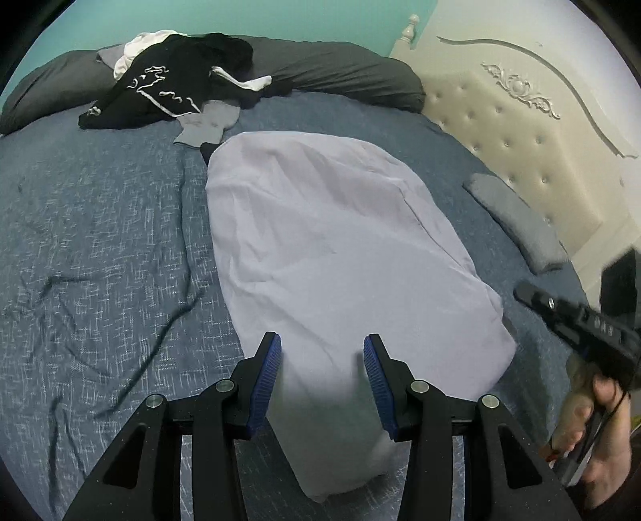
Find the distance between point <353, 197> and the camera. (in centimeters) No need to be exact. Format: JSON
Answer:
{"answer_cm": 21}
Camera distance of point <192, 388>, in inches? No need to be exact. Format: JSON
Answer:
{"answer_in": 6}
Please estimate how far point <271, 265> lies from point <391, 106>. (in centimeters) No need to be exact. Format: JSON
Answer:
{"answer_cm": 101}
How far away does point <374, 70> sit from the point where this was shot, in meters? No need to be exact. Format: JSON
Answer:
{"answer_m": 0.70}
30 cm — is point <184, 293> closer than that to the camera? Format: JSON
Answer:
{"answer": true}
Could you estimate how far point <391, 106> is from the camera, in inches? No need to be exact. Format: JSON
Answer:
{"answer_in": 33}
